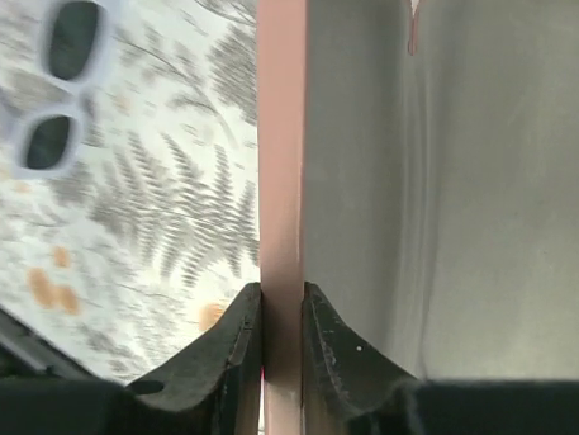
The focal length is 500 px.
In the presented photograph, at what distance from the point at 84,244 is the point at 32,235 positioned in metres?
0.075

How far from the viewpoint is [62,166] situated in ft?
1.160

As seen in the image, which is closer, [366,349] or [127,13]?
[366,349]

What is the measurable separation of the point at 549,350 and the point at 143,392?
0.185m

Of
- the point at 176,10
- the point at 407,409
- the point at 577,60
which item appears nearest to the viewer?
the point at 407,409

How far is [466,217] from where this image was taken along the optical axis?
0.205 meters

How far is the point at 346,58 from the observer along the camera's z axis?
0.156 m

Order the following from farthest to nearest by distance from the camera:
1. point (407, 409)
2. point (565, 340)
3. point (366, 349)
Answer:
point (565, 340) > point (366, 349) > point (407, 409)

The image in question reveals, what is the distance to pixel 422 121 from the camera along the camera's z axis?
0.206 metres

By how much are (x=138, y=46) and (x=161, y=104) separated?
0.036 meters

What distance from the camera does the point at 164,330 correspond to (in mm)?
351

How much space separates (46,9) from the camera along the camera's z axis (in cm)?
26.9

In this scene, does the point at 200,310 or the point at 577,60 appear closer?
the point at 577,60

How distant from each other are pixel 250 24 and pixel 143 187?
131 millimetres

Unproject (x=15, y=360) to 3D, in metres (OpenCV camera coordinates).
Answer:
(-0.282, 0.148, 0.500)

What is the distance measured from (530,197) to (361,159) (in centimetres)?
7.1

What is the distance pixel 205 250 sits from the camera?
306 mm

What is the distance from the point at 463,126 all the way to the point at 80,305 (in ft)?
1.108

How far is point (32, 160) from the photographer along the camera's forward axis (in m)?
0.333

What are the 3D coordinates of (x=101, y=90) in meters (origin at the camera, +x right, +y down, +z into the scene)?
(-0.122, -0.082, 0.322)

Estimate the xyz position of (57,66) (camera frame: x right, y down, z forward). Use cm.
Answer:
(-13.7, -8.9, 29.2)

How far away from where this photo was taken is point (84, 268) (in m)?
0.388

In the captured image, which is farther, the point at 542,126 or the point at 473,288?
the point at 473,288
